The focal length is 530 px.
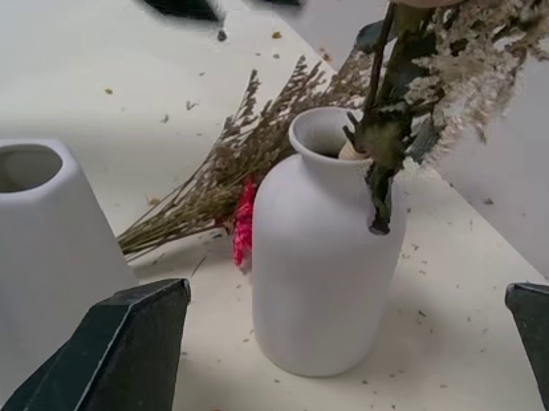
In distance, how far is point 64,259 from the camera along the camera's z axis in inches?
7.64

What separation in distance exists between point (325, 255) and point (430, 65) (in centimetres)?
9.9

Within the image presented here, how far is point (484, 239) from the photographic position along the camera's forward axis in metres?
0.38

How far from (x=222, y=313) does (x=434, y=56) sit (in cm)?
21.2

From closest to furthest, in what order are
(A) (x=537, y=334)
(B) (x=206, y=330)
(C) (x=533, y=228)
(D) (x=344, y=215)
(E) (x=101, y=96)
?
(A) (x=537, y=334) → (D) (x=344, y=215) → (B) (x=206, y=330) → (C) (x=533, y=228) → (E) (x=101, y=96)

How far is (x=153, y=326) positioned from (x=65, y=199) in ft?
0.39

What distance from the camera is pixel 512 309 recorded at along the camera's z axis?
0.10 metres

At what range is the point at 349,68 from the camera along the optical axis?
329 mm

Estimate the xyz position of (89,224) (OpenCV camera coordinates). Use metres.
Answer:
(-0.069, 0.007, 0.200)

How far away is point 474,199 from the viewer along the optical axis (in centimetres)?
42.2

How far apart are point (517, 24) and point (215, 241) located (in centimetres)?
26.0

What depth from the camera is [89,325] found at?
74 mm

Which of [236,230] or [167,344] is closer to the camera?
[167,344]

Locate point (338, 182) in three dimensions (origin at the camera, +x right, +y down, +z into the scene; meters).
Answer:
(0.027, -0.010, 0.223)

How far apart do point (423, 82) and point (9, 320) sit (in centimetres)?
17.2

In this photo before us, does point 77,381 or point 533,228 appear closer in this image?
point 77,381

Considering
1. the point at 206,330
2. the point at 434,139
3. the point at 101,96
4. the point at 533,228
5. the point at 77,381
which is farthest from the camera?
the point at 101,96

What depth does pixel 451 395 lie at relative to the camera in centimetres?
28.1

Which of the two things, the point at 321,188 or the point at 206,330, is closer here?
the point at 321,188

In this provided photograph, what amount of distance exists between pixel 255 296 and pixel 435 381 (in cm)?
11.4

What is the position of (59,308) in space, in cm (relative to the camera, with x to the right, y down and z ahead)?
(-8.2, 3.9, 20.2)

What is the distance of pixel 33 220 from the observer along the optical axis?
18.2 cm

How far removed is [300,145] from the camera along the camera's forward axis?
222 millimetres
